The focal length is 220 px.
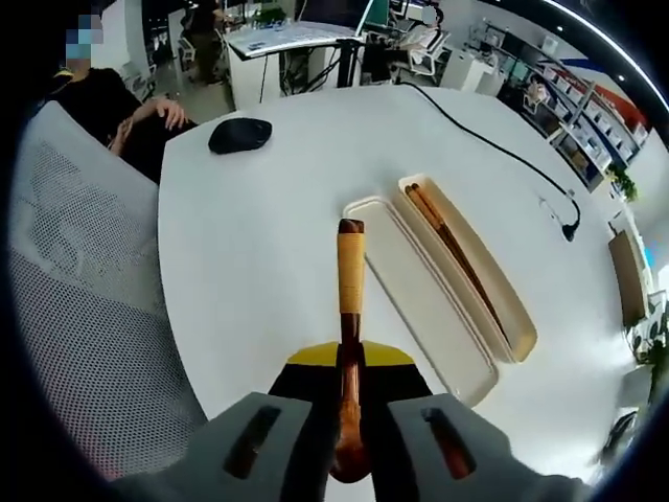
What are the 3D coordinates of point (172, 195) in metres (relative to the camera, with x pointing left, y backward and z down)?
(0.233, -0.226, -0.067)

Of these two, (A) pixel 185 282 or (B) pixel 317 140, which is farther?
(B) pixel 317 140

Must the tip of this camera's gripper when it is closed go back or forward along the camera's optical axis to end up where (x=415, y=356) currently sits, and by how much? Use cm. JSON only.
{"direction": "forward", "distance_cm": 4.1}

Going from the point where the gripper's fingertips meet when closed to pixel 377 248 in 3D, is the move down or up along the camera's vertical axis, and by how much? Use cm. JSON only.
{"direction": "up", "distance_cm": 5.2}

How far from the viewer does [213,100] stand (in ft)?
6.18

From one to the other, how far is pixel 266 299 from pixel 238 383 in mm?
80

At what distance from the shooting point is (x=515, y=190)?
30.8 centimetres

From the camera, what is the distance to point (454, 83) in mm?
2350

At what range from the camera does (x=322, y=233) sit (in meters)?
0.22

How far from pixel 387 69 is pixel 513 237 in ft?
7.20

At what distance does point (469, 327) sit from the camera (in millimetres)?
181

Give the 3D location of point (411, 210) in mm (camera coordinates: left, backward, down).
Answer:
(-71, -234, -37)

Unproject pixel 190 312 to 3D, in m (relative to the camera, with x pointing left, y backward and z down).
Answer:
(0.145, -0.163, 0.063)

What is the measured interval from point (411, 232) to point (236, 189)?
207 mm

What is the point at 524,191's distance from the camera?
313 mm

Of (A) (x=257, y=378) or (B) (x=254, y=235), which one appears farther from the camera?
(B) (x=254, y=235)

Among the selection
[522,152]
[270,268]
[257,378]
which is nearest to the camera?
[257,378]

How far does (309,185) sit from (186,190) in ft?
0.56

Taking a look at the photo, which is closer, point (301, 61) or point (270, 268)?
point (270, 268)

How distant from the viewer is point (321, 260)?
0.20m

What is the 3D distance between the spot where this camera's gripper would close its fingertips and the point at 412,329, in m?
0.07

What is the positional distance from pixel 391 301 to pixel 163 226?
0.897ft

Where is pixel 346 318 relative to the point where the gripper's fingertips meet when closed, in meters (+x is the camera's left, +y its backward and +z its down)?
(0.011, 0.009, -0.014)

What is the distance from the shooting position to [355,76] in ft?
5.44

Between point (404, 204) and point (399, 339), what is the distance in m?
0.14

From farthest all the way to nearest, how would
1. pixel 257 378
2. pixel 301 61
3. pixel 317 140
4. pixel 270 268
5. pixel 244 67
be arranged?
pixel 301 61
pixel 244 67
pixel 317 140
pixel 270 268
pixel 257 378

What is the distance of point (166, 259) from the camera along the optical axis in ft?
0.60
